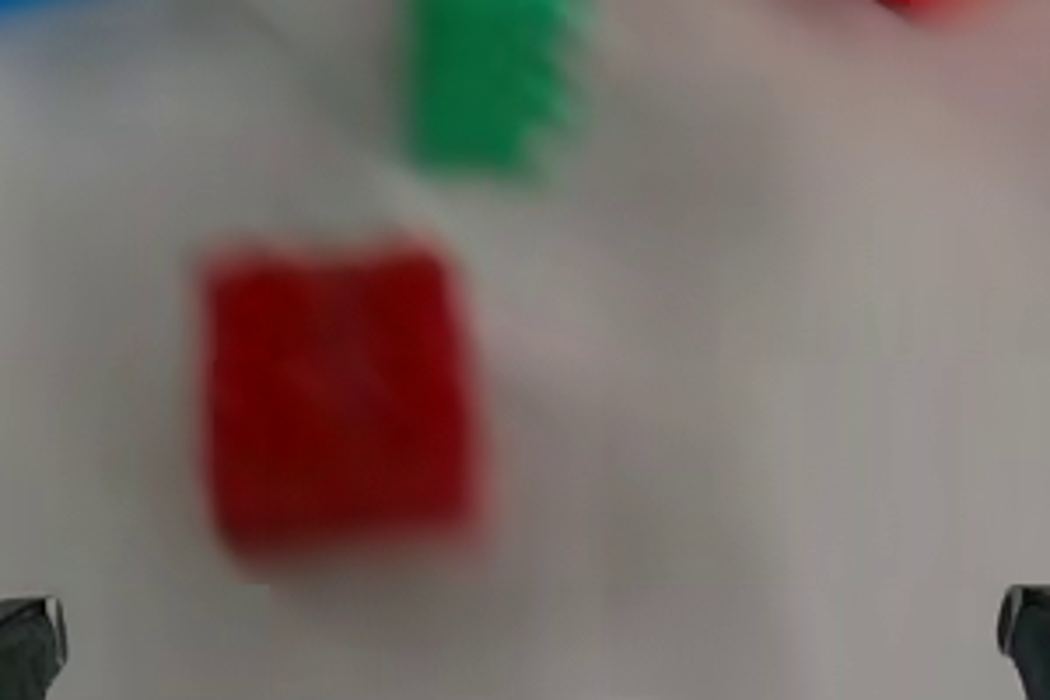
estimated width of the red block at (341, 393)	34 mm
